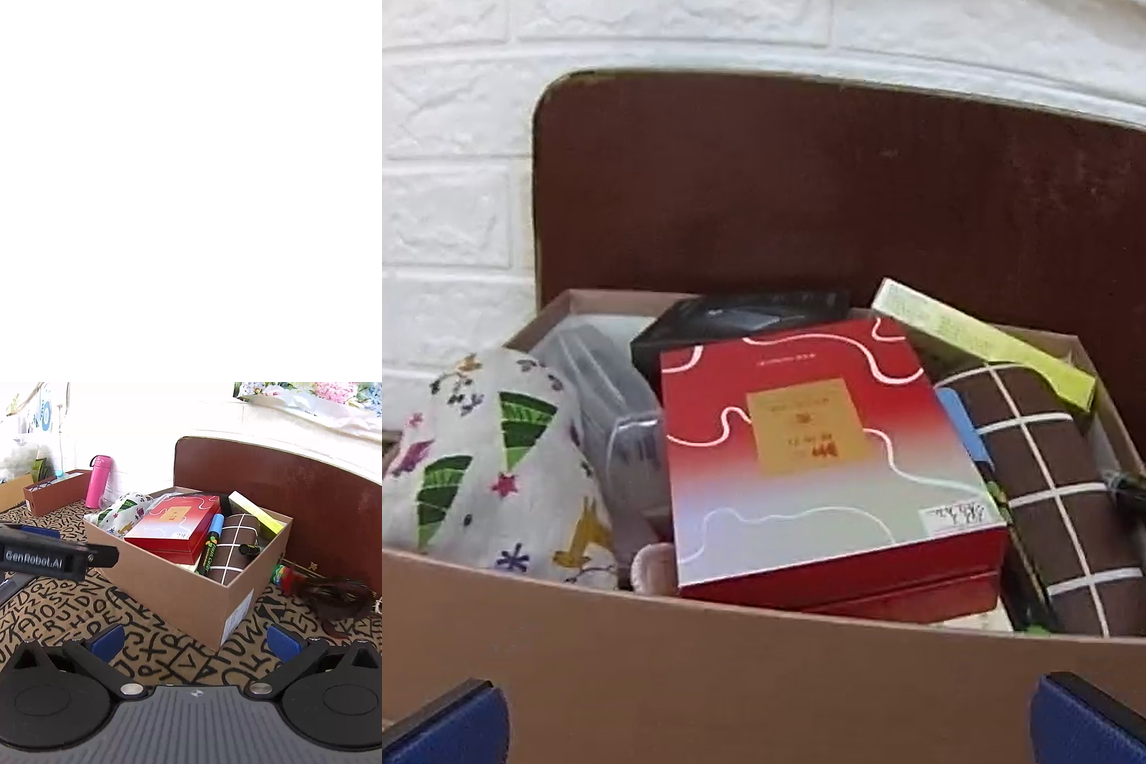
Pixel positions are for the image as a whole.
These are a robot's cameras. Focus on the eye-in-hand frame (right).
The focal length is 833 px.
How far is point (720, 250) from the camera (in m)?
0.477
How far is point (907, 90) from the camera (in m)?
0.417
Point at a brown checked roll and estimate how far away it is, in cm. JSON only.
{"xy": [1063, 500], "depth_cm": 30.5}
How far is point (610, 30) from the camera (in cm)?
43.2
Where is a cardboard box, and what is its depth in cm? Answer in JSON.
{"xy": [774, 710], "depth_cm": 25.8}
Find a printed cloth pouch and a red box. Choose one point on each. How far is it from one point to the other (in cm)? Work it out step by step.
Printed cloth pouch: at (497, 466), depth ≈ 28.1 cm
Red box: at (807, 456), depth ≈ 28.7 cm
Difference across the image ≈ 10.9 cm
Depth difference = 28.7 − 28.1 = 0.6 cm
Distance = √(difference across the image² + depth difference²) = √(10.9² + 0.6²) = 10.9 cm
